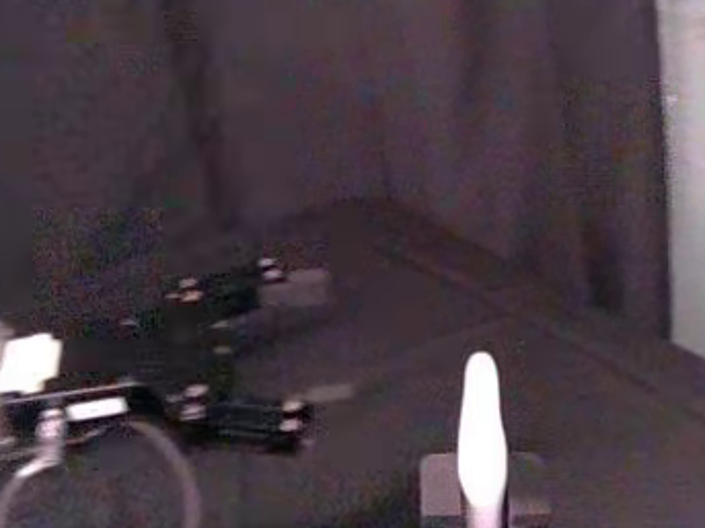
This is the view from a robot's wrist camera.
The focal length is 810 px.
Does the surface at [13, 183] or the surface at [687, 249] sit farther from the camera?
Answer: The surface at [687, 249]
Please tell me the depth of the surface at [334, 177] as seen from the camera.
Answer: 843 mm
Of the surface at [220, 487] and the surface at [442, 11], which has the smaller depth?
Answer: The surface at [220, 487]
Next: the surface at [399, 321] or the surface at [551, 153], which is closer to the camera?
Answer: The surface at [399, 321]
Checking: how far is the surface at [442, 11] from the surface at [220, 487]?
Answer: 501 mm
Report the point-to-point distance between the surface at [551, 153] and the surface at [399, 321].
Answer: 348 mm
